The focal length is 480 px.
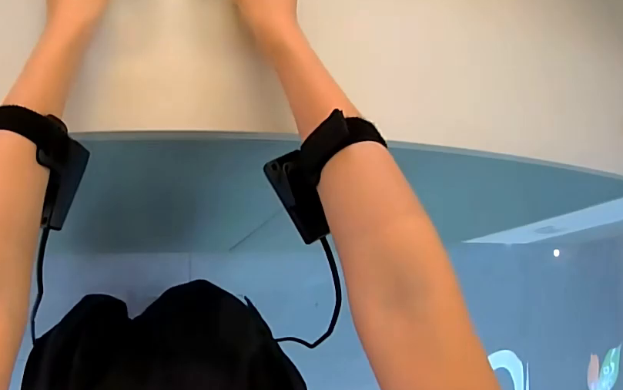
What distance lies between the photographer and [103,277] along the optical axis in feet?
3.53

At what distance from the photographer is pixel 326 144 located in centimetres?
31.0

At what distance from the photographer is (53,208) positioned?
30.3 centimetres

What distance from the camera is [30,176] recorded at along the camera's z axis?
0.25m

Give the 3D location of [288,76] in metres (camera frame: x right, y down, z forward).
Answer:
(-0.014, -0.090, 0.356)

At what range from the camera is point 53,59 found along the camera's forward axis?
0.937 feet

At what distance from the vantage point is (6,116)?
0.25 m

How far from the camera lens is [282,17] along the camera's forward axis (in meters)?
0.37

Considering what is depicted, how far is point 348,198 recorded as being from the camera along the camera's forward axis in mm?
297

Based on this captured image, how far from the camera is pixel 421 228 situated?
274 millimetres
